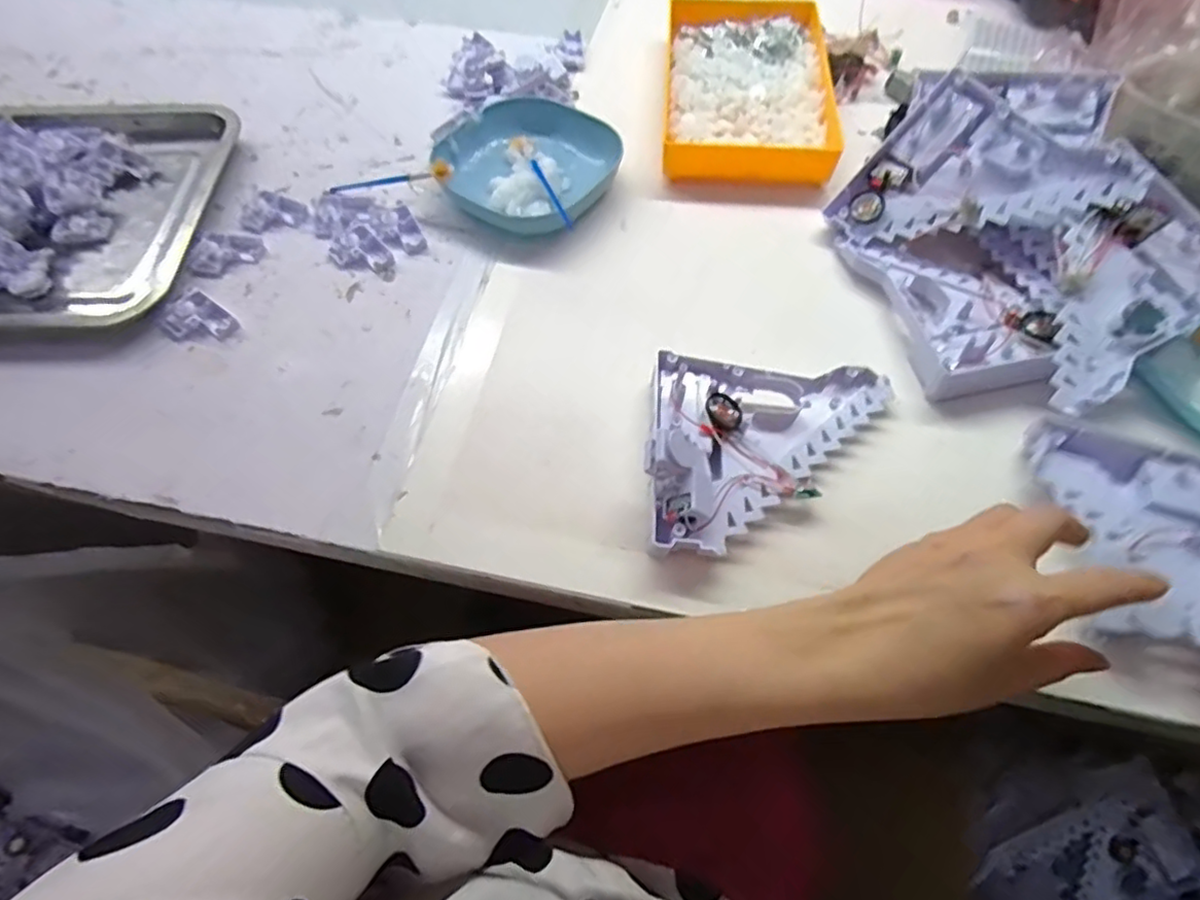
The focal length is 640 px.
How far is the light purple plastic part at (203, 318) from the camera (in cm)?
46.3
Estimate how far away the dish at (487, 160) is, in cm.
54.0
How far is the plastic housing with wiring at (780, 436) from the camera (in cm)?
38.7
